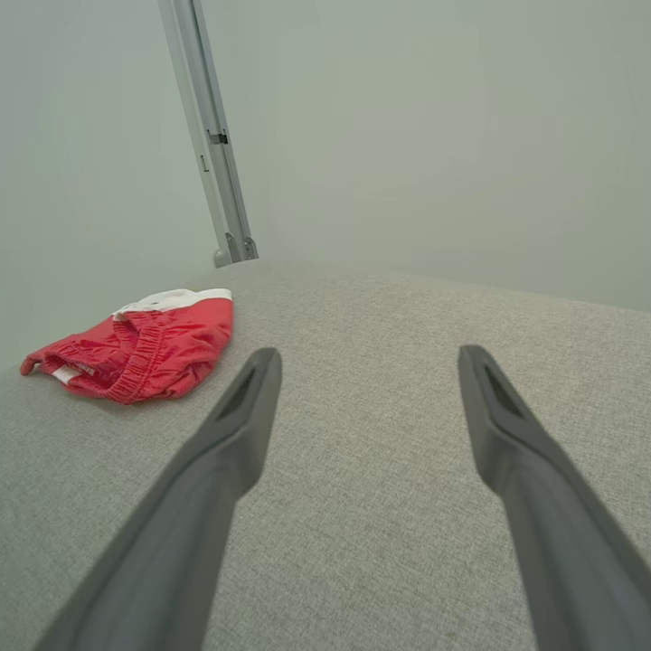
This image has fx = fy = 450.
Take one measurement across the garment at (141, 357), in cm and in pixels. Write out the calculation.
Physical size ≈ 15.8 cm
Opposite edges: (71, 392), (233, 313)
Size in pixels = √((233 - 71)² + (392 - 313)²) = 180 px
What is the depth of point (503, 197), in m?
0.795
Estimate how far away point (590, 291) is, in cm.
78.3
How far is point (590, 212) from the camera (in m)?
0.727
